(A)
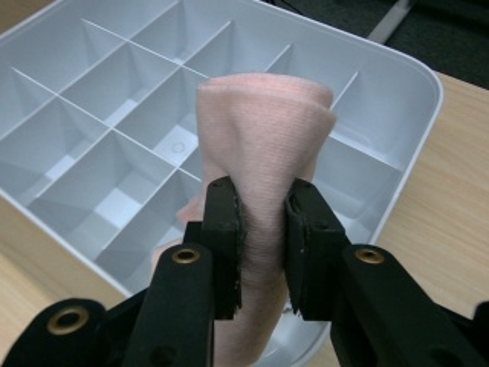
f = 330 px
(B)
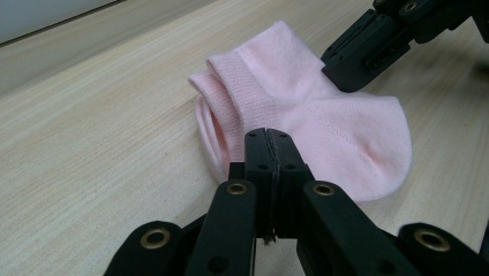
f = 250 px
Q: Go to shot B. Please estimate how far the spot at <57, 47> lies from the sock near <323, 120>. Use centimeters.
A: 16.6 centimeters
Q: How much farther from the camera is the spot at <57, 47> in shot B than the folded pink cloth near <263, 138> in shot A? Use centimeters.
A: 7.0 centimeters
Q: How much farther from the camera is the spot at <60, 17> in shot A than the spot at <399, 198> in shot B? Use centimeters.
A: 16.2 centimeters
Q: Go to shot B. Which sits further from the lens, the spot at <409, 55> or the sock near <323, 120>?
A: the spot at <409, 55>
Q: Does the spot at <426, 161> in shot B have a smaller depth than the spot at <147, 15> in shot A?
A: yes
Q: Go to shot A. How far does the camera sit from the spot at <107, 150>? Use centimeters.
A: 24.5 centimeters
